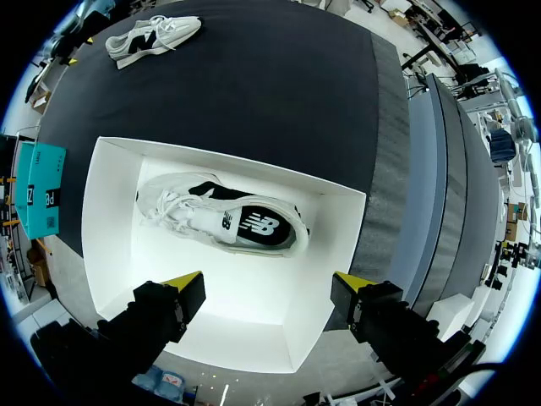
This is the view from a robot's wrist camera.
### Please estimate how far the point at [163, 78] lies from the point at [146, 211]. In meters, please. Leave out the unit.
0.319

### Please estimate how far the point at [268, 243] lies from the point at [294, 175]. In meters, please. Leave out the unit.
0.129

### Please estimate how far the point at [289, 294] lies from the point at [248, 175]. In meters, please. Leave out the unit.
0.248

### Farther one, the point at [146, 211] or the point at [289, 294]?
point at [289, 294]

